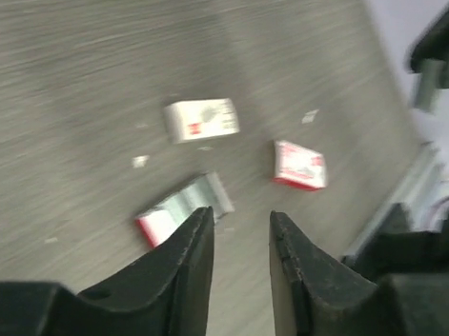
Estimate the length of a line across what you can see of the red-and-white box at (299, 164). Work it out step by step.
Physical size ≈ 4.3 cm
Edge pixels: (294, 187), (304, 147)
Size in the image = √((304 - 294)² + (187 - 147)²) = 41 px
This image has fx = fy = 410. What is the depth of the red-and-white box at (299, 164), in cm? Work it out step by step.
Depth = focal length · physical size / size in the image = 410 · 4.3 / 41 = 43.0 cm
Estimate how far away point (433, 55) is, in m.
0.190
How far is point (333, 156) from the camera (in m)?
0.488
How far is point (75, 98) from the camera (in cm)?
27.4
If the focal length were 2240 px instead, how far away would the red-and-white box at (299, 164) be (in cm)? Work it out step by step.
Depth = focal length · physical size / size in the image = 2240 · 4.3 / 41 = 234.9 cm
